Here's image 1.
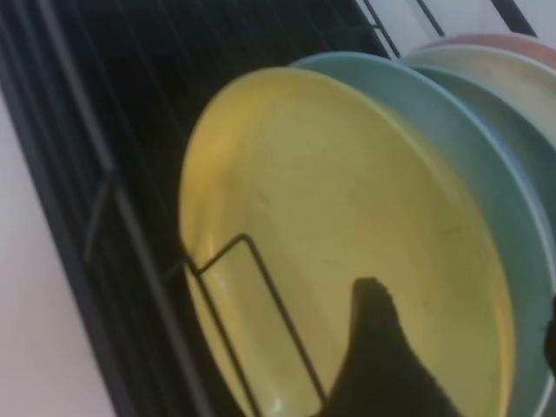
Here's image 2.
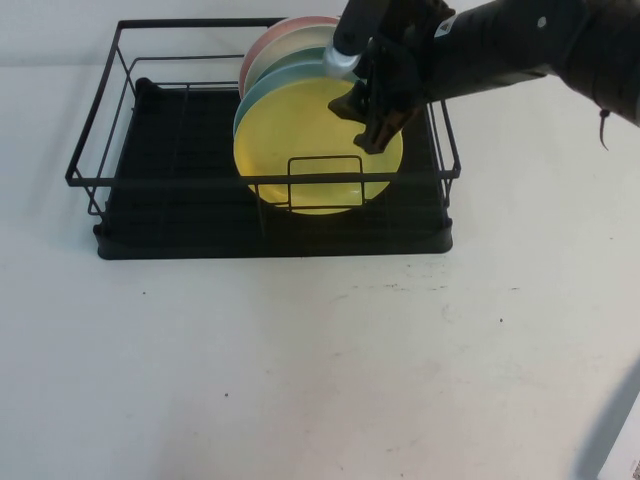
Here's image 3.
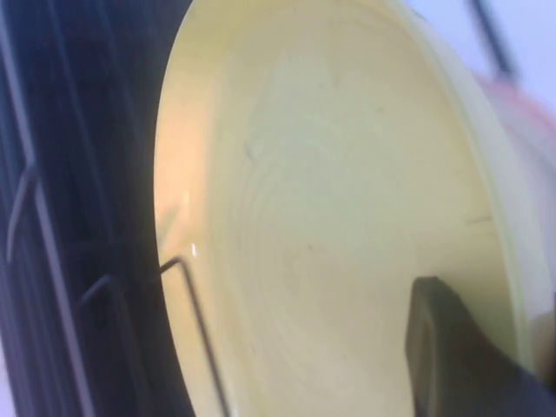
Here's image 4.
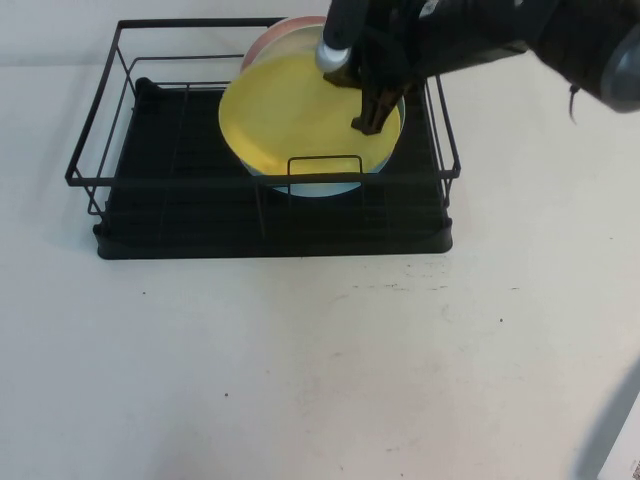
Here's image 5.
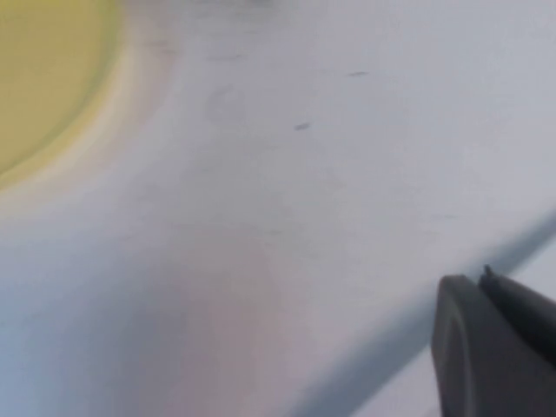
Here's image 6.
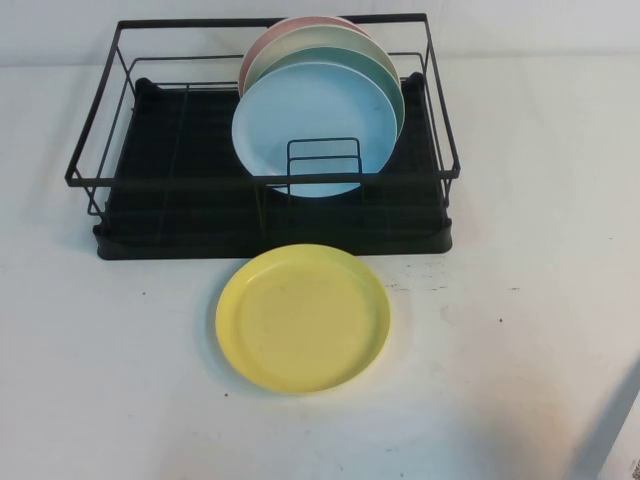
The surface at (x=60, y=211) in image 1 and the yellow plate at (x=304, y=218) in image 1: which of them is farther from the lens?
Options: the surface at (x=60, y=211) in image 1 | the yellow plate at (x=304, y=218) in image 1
the surface at (x=60, y=211) in image 1
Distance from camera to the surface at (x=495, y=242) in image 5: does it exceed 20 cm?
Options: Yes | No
Yes
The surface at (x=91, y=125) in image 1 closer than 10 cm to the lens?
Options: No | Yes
No
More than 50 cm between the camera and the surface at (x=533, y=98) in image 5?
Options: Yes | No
No
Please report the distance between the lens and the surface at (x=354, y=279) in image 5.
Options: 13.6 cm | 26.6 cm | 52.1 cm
26.6 cm
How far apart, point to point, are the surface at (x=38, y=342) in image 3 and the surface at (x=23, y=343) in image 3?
0.7 cm
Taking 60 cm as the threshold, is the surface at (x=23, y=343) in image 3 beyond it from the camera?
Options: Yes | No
No
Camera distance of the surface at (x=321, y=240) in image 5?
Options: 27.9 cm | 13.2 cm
27.9 cm
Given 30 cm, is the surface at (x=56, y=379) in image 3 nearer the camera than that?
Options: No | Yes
Yes
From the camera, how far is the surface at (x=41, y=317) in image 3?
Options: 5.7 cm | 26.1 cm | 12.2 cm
26.1 cm
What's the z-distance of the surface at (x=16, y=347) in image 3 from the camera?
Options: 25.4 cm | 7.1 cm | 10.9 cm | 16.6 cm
25.4 cm
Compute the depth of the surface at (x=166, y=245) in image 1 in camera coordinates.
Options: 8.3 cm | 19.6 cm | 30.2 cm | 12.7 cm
30.2 cm
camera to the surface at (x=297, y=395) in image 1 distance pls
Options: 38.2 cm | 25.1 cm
25.1 cm
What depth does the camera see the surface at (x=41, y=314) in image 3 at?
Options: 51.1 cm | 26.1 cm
26.1 cm
